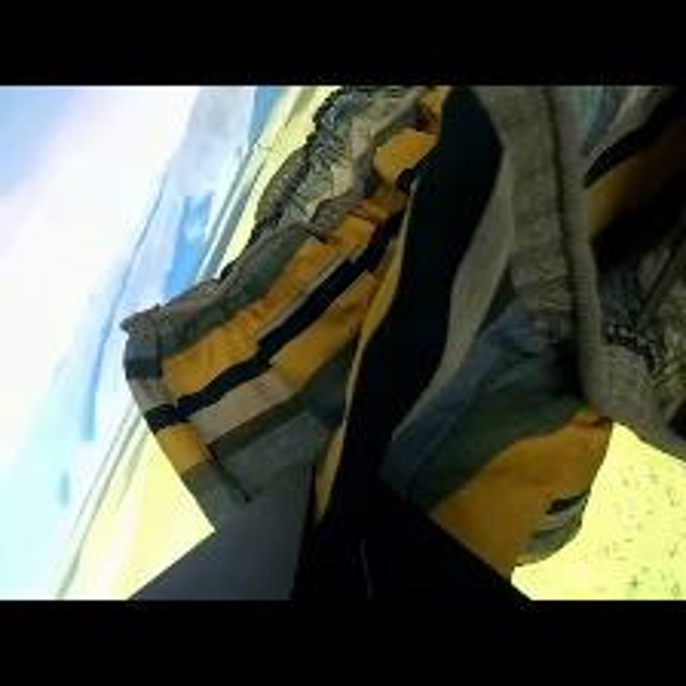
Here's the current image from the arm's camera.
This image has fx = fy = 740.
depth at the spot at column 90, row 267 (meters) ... 0.521
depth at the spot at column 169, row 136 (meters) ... 0.560
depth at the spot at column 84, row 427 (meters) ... 0.476
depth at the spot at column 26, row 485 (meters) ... 0.464
